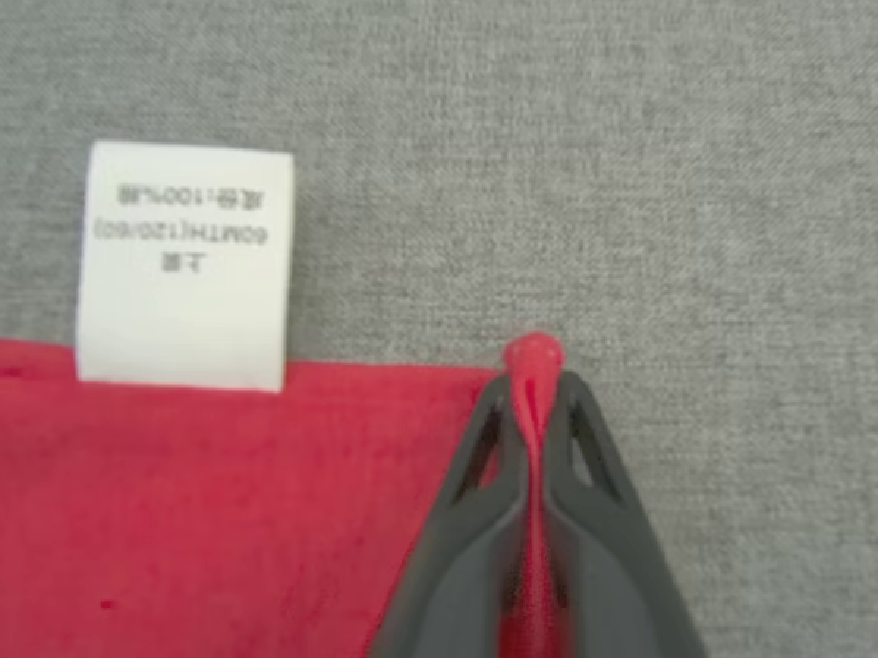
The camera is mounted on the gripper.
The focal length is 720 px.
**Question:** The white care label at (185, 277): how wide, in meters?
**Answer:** About 0.028m.

